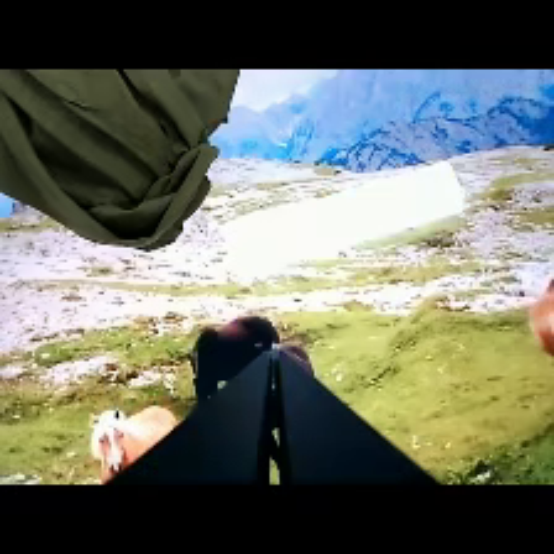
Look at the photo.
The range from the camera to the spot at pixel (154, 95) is 20.6 in.
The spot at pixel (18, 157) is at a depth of 20.9 in.
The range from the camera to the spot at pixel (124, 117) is 20.9 in.
